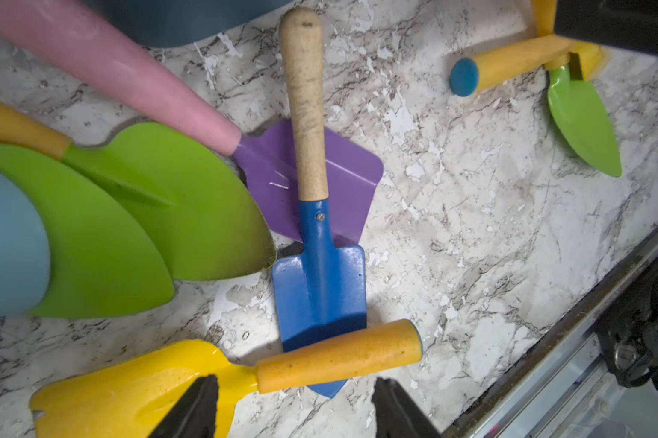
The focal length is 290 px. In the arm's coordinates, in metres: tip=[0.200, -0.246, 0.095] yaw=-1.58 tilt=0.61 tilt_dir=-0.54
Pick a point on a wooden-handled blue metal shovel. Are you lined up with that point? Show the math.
Wooden-handled blue metal shovel: pixel (318, 287)
Going straight down, the gripper lands at: (247, 324)
Offset right in the picture: about 0.042 m
Offset up in the picture: about 0.020 m
Picture right, in the arm's axes = (cos(yaw), sin(yaw)) = (cos(-1.58), sin(-1.58)) = (-0.009, -1.000)
Picture up, in the arm's axes = (-sin(yaw), cos(yaw)) = (1.000, -0.009)
Move = offset right * picture right + offset up * picture up = 0.042 * (-0.009, -1.000) + 0.020 * (1.000, -0.009) = (0.020, -0.042) m
New position = tip + move = (0.200, -0.246) + (0.020, -0.042) = (0.220, -0.288) m
Distance to move = sqrt(0.020^2 + (-0.042)^2) = 0.047 m
Lined up (within 0.02 m)? 0.047 >= 0.02, so no
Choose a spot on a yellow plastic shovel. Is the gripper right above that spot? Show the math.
Yellow plastic shovel: pixel (111, 407)
Going straight down, the gripper lands at: (247, 324)
Offset right in the picture: about -0.070 m
Offset up in the picture: about -0.031 m
Picture right, in the arm's axes = (cos(yaw), sin(yaw)) = (cos(-1.58), sin(-1.58)) = (-0.009, -1.000)
Picture up, in the arm's axes = (-sin(yaw), cos(yaw)) = (1.000, -0.009)
Move = offset right * picture right + offset up * picture up = -0.070 * (-0.009, -1.000) + (-0.031) * (1.000, -0.009) = (-0.030, 0.070) m
New position = tip + move = (0.200, -0.246) + (-0.030, 0.070) = (0.170, -0.176) m
Distance to move = sqrt((-0.030)^2 + 0.070^2) = 0.076 m
Lined up (within 0.02 m)? 0.076 >= 0.02, so no
